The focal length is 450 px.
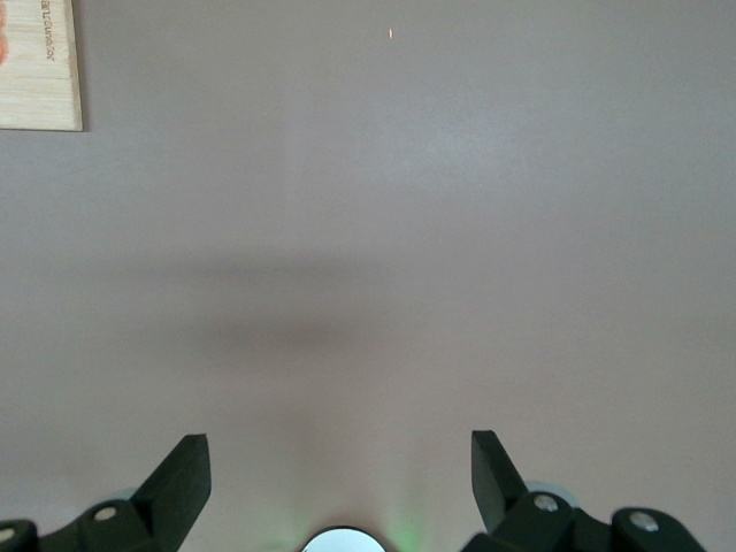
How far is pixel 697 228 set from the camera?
61.4 centimetres

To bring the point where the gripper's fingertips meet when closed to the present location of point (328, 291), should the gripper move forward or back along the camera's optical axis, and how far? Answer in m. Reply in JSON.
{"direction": "forward", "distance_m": 0.478}

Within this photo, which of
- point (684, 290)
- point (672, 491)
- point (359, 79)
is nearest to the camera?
point (359, 79)

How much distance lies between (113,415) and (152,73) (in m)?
0.51

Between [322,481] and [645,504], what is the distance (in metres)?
0.51

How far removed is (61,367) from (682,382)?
0.94m

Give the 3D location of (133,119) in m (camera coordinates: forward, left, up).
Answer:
(0.602, 0.323, 0.217)

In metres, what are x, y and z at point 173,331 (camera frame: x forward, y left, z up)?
(0.658, 0.294, -0.080)

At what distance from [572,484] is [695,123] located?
0.55m

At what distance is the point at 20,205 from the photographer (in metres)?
0.63

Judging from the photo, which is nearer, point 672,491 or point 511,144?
point 511,144

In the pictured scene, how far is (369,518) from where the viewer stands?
2.329 feet

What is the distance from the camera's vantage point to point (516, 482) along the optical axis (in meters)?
0.12

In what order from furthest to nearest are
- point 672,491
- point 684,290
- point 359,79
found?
point 672,491
point 684,290
point 359,79

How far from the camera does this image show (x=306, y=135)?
23.69 inches

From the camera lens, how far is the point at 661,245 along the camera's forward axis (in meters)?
0.62

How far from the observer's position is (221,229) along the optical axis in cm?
62.8

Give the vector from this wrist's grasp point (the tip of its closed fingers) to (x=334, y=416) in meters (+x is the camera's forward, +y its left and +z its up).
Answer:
(0.515, 0.045, -0.152)

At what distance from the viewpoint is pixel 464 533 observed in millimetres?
711

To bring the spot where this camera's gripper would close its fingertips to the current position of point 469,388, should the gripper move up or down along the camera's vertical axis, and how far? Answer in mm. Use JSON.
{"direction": "down", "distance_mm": 105}

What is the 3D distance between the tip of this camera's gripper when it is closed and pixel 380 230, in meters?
0.48

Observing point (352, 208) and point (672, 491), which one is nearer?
point (352, 208)

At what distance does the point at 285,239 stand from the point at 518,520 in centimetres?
56.1

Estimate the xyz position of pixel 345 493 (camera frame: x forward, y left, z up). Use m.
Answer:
(0.703, 0.040, -0.343)

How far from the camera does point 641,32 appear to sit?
0.57m

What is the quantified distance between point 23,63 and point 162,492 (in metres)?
0.70

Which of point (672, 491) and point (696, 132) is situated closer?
point (696, 132)
